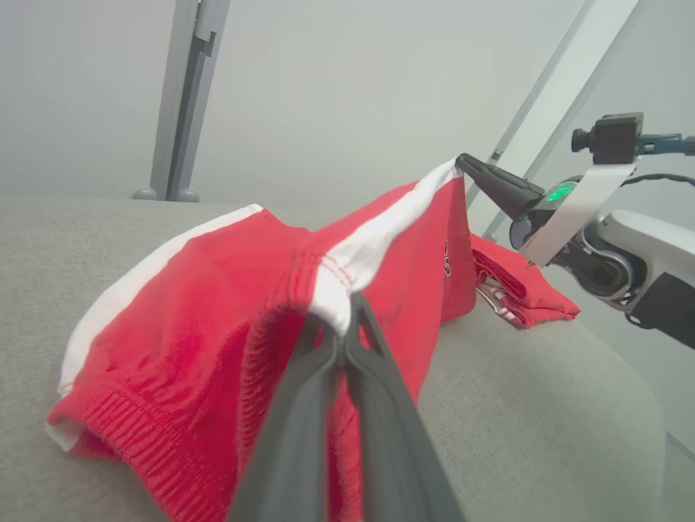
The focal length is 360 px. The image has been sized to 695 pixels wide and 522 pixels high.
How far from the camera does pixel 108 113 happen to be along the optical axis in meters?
0.512

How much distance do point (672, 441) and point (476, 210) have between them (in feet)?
3.028

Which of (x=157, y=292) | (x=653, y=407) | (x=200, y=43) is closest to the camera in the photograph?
(x=157, y=292)

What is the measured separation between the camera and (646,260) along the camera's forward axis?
25.0 centimetres

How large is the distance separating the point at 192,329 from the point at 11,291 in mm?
111

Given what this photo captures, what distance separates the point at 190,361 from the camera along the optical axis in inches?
6.39

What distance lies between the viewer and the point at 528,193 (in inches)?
11.88

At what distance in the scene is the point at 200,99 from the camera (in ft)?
1.926

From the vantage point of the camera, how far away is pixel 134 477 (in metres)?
0.140

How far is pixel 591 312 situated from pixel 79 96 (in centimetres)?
134.7

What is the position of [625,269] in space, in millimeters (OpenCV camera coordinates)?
(205, 6, 256)

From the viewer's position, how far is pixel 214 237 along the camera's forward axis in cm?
29.4

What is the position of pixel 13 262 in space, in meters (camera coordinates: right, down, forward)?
(-0.204, 0.000, 0.210)

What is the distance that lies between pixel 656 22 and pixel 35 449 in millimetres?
1453

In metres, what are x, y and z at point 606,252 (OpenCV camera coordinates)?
(0.196, -0.006, 0.265)

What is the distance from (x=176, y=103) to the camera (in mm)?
568

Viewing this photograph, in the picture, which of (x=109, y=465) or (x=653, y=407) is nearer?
(x=109, y=465)

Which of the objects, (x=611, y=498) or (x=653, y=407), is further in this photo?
(x=653, y=407)

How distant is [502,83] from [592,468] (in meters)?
1.034

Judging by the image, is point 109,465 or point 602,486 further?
point 602,486

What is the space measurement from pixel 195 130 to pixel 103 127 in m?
0.138

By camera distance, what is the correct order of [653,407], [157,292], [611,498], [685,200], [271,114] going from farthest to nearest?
[685,200], [271,114], [653,407], [611,498], [157,292]

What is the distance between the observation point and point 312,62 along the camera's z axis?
0.662 m
